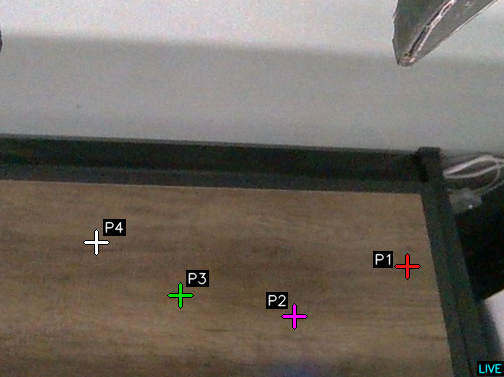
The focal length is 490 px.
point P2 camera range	903 millimetres
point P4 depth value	928 millimetres
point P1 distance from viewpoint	975 millimetres
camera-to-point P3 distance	898 millimetres
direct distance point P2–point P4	396 millimetres
